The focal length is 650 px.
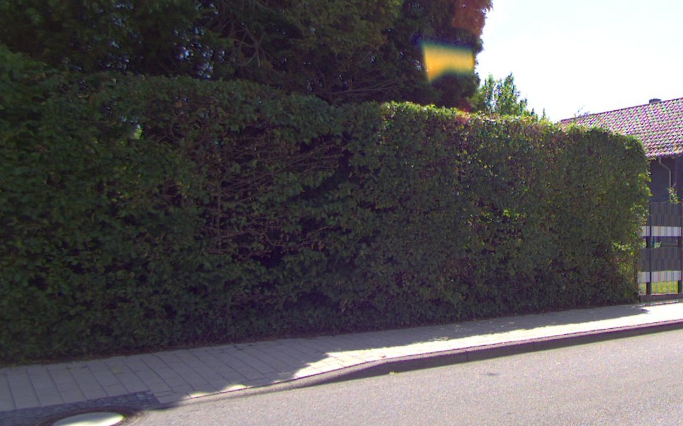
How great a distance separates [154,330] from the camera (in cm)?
719

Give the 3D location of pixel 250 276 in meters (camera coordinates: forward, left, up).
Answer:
(7.72, 1.01, -0.71)

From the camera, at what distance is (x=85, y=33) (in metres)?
7.07

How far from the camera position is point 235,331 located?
7.58 metres

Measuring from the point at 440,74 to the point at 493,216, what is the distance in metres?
2.41

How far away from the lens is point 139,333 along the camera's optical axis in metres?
7.08

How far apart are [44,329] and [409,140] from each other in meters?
4.44

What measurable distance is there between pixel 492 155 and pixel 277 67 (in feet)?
11.1

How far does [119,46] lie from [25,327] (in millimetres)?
3341

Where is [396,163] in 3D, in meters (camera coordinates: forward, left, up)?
(8.20, -0.71, 0.61)

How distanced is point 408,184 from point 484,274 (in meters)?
2.04

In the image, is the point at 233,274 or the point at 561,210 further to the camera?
the point at 561,210

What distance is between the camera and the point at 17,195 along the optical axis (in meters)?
6.52

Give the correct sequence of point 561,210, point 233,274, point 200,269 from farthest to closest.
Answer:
1. point 561,210
2. point 233,274
3. point 200,269

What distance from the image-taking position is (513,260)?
9.37 meters

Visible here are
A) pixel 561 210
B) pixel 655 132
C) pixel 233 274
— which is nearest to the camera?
pixel 233 274

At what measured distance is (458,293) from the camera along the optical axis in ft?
29.6

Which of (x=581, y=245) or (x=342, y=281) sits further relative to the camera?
(x=581, y=245)

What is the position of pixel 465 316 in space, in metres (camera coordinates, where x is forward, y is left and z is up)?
(8.88, -1.74, -1.39)

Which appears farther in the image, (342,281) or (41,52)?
(342,281)

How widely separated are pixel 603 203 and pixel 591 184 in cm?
46

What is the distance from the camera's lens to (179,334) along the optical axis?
287 inches

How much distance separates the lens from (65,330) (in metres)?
6.79
